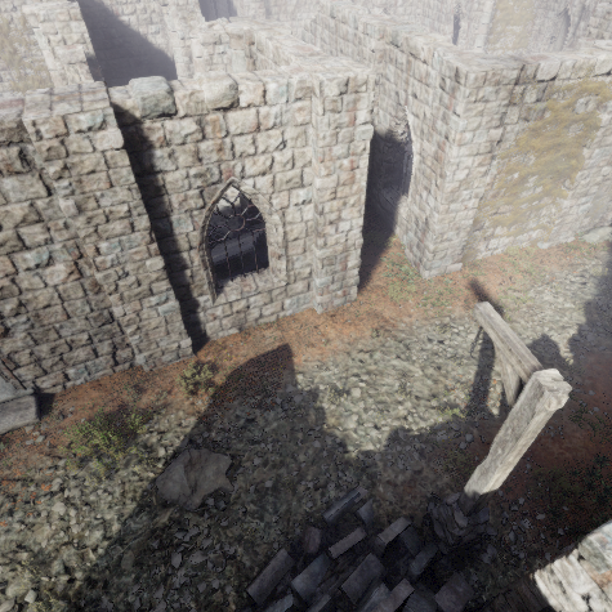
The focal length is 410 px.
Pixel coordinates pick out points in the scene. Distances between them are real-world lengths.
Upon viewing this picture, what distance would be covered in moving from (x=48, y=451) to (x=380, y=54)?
563 inches

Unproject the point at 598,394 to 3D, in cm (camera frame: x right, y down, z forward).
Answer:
(713, 216, 968)

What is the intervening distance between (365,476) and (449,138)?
27.5 feet

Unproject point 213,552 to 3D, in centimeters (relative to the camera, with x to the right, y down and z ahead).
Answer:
(-169, 454, 768)

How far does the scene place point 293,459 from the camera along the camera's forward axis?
8.96 metres

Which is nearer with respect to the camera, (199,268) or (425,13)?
(199,268)

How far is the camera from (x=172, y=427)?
31.9 ft

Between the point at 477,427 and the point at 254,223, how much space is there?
10.1 meters

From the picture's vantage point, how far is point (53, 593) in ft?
24.2

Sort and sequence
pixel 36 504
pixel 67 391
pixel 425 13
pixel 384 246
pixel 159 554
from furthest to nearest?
pixel 425 13, pixel 384 246, pixel 67 391, pixel 36 504, pixel 159 554

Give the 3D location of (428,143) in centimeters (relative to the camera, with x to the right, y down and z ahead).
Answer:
(340, -447, 1122)

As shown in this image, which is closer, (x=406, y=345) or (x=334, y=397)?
(x=334, y=397)

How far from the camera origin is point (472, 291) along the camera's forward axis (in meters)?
12.7

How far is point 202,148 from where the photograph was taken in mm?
8198

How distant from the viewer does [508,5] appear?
1089 inches

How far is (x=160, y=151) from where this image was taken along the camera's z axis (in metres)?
7.93

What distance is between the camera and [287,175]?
30.6 feet

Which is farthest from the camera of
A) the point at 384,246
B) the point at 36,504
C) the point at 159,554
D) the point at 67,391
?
the point at 384,246

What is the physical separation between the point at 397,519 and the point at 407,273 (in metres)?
7.81

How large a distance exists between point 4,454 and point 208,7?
3995 cm

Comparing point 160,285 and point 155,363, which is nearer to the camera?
point 160,285

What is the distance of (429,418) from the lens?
951 cm

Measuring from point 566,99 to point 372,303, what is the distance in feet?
24.6
